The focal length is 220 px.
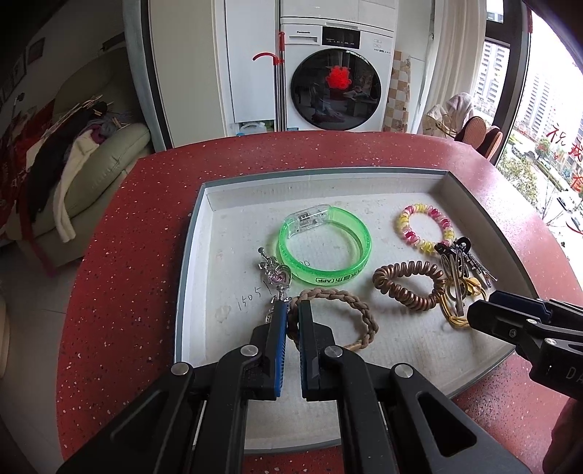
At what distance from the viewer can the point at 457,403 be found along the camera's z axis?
0.101 metres

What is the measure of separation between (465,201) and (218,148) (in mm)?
367

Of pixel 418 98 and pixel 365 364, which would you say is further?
pixel 418 98

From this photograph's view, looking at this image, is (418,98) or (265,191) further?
(418,98)

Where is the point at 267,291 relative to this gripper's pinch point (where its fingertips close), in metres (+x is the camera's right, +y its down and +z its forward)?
(-0.019, -0.004, 0.032)

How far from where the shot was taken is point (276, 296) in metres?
0.158

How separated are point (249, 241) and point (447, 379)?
19.7 cm

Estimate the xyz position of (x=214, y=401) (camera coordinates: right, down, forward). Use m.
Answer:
(-0.024, 0.045, 0.052)

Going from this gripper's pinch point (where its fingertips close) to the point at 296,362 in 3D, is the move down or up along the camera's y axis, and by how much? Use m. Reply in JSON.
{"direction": "down", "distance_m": 0.037}

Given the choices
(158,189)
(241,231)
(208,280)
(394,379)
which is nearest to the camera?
(394,379)

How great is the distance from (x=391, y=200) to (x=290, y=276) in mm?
152

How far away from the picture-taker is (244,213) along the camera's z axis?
0.216 meters

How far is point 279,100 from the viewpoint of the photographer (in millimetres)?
863

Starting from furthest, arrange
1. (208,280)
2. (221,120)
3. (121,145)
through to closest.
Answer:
(221,120) → (121,145) → (208,280)

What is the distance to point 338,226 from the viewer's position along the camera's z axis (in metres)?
0.202

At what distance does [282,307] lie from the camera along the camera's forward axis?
0.115 meters

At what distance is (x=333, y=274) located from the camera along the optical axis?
0.155 m

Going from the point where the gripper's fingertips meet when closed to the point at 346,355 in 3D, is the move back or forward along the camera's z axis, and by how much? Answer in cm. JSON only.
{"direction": "back", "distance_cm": 5.5}

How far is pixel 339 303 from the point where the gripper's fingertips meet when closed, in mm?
41

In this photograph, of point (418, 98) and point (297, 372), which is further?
point (418, 98)

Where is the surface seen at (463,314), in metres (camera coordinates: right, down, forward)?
(0.136, 0.052, 0.138)

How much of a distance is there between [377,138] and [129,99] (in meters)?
1.195

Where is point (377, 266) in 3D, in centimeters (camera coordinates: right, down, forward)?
(6.8, 1.4, 17.5)

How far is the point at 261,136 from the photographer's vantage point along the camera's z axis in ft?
1.141

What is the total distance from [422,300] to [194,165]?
1.078 ft

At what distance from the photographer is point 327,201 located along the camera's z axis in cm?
22.8
